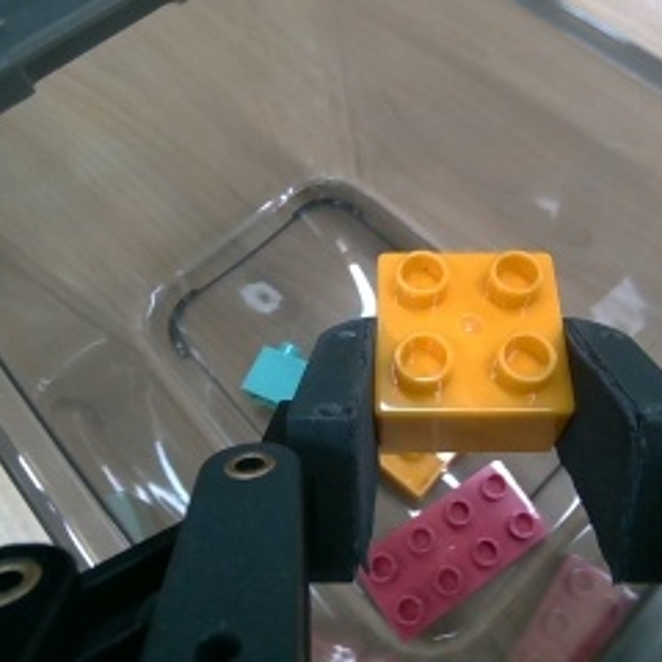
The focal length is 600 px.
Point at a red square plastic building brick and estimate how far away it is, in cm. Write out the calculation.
Position in the image: (439, 558)
Opposite edges: (375, 604), (526, 496)
Span in the image = sqrt((526 - 375)**2 + (604 - 496)**2) = 186 px
Real span ~ 6.3 cm
Depth = focal length * real span / span in the image = 600 * 6.3 / 186 = 20.3 cm
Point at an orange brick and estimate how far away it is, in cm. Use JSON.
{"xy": [473, 384], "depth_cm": 9.0}
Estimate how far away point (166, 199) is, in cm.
25.2
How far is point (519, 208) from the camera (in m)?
0.219
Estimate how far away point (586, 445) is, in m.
0.084
